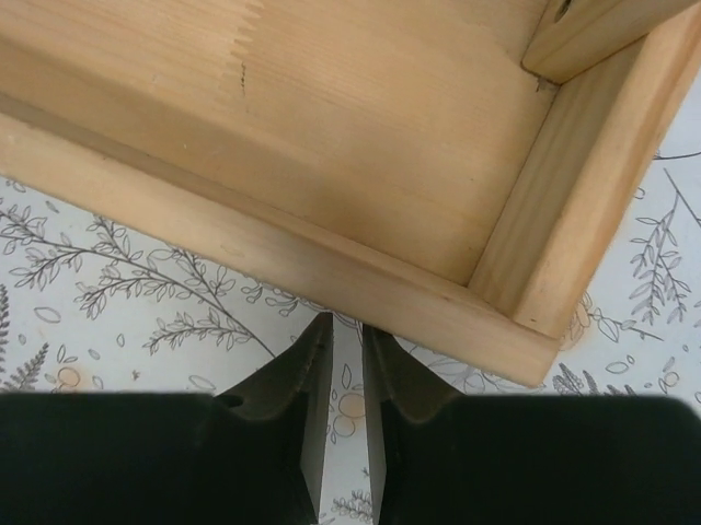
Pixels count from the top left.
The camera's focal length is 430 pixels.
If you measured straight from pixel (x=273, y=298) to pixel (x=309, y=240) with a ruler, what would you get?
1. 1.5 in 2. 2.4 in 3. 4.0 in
2

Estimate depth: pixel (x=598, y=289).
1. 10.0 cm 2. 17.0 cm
2

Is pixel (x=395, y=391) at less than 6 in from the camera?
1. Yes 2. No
1

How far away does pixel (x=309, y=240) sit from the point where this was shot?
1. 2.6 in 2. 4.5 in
2

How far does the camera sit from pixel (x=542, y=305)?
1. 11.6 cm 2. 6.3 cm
1

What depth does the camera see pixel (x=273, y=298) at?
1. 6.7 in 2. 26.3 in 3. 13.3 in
1

